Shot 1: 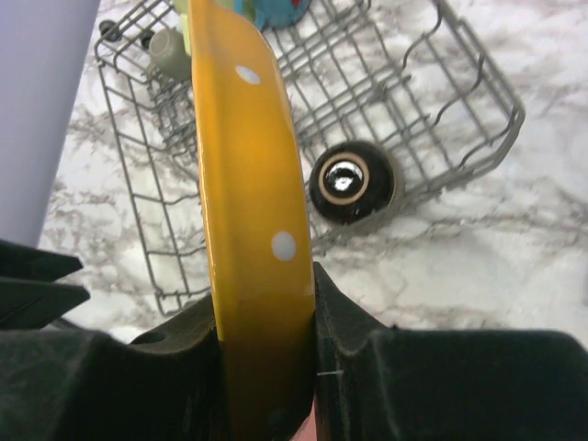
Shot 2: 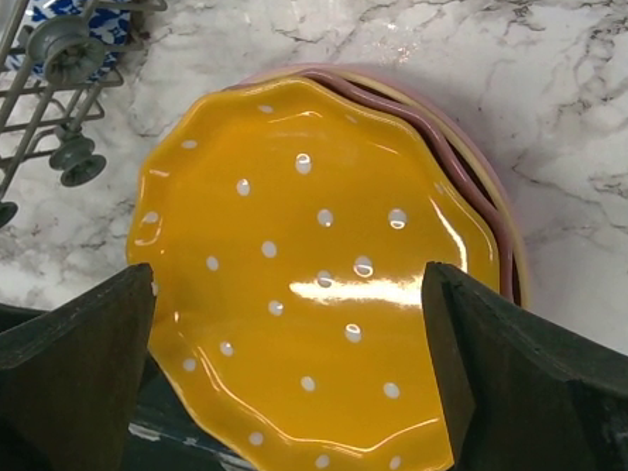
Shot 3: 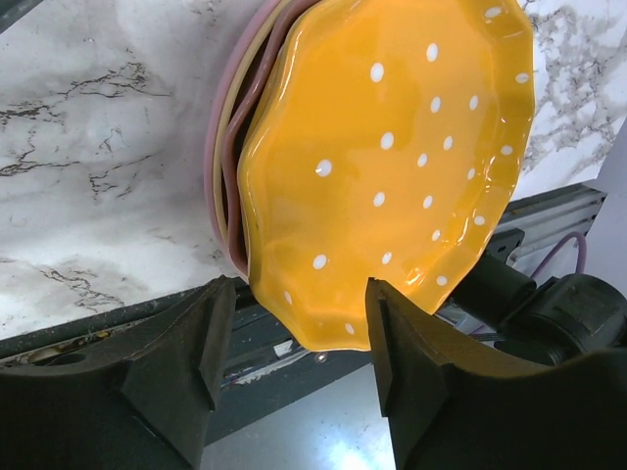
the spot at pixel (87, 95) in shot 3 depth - 14.7 cm
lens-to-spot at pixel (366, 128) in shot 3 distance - 17.4 cm
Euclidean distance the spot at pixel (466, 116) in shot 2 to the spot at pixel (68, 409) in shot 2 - 20.5 cm
